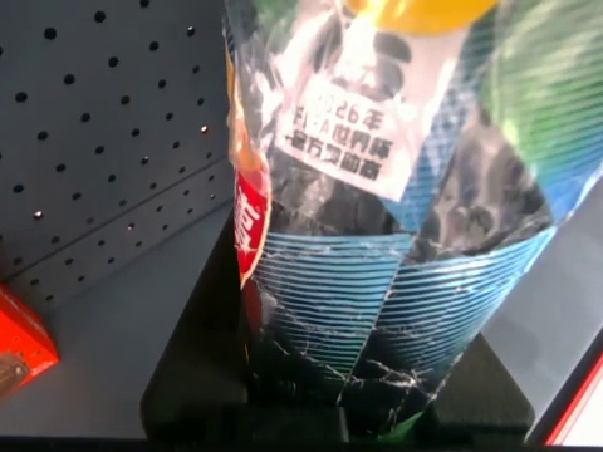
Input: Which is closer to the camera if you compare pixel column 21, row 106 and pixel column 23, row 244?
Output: pixel column 21, row 106
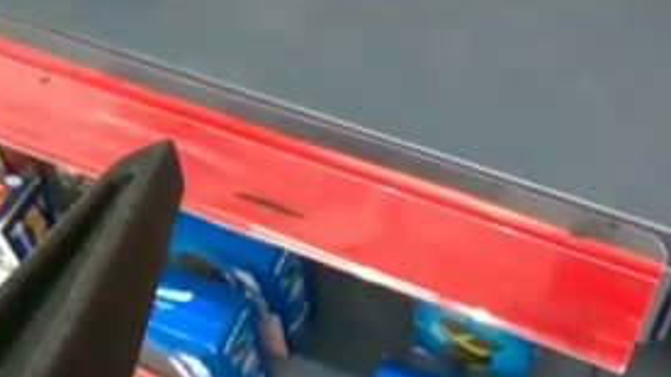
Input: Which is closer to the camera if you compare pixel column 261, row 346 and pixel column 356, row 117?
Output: pixel column 356, row 117
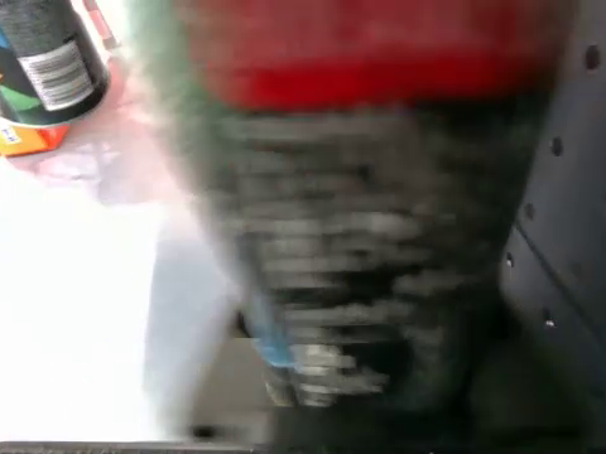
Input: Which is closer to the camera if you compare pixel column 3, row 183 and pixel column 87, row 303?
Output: pixel column 87, row 303
